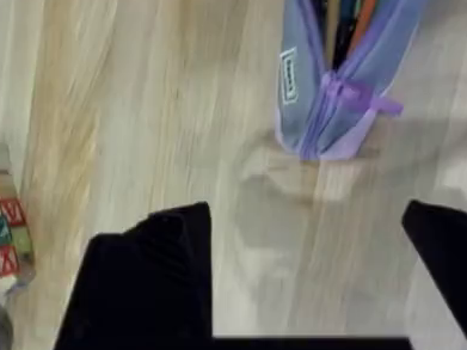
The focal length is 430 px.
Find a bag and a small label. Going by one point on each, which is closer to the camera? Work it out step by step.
Bag: at (333, 100), depth ≈ 29.0 cm
Small label: at (288, 55), depth ≈ 32.9 cm
Comparison: 29.0 < 32.9
Answer: bag
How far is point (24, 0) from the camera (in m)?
0.48
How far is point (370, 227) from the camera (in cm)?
36.9
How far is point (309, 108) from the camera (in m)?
0.30
